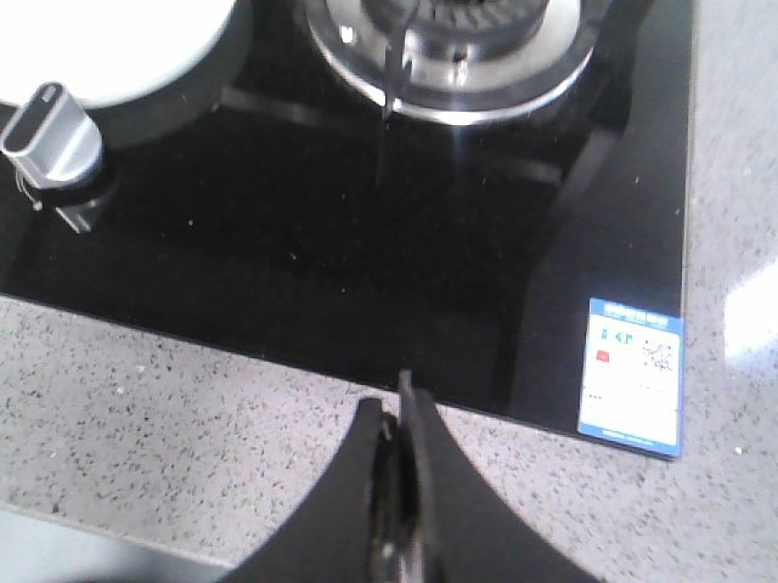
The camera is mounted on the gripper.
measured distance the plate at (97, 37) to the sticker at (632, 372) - 333mm
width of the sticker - 46mm
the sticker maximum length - 67mm
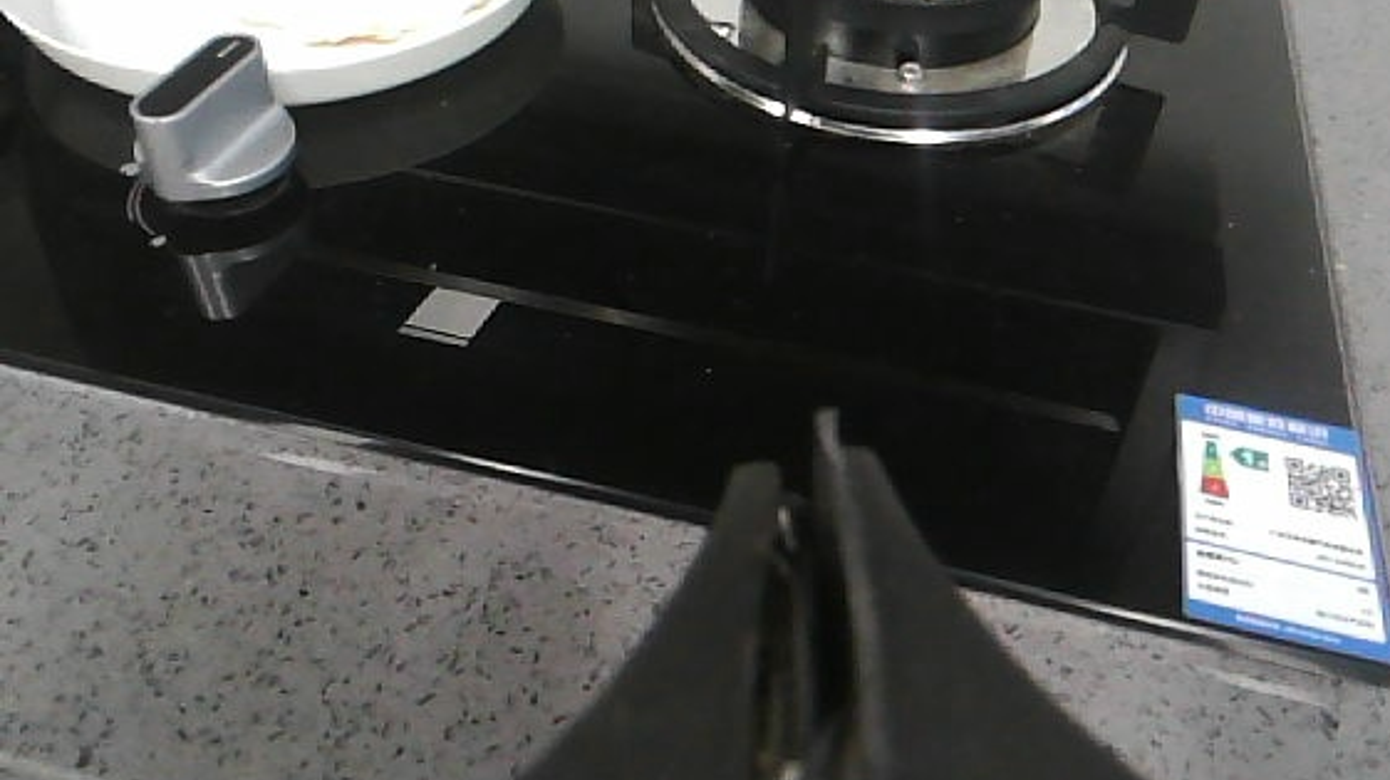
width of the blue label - 48mm
